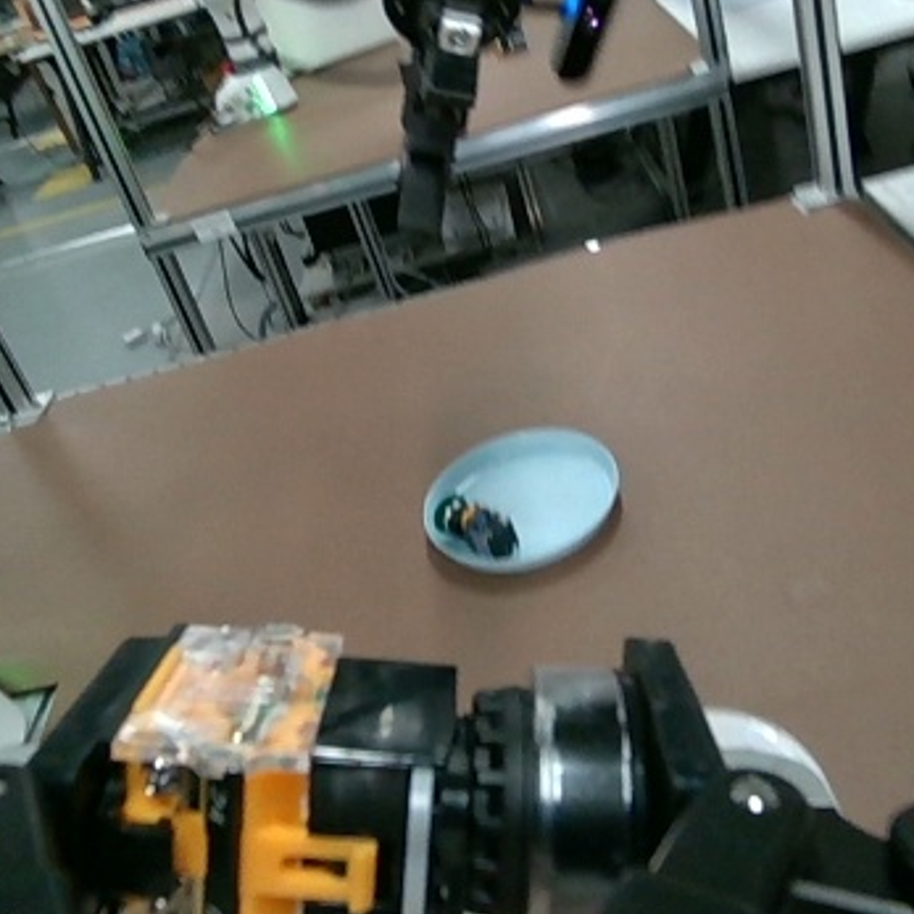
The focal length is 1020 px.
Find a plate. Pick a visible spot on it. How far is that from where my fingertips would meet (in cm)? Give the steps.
Where the fingertips would meet: pixel (405, 686), depth ≈ 16.4 cm
Plate: pixel (551, 480), depth ≈ 96.3 cm
Ahead = object depth - fingertip depth = 96.3 - 16.4 = 79.9 cm
Right of the fingertips ≈ 8.5 cm
Down from the fingertips ≈ 9.6 cm
Distance = sqrt(ahead^2 + right^2 + down^2) = sqrt(79.9^2 + 8.5^2 + 9.6^2) = 80.9 cm
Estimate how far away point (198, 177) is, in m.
2.22
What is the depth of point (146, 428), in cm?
127.8
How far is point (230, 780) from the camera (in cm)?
11.6
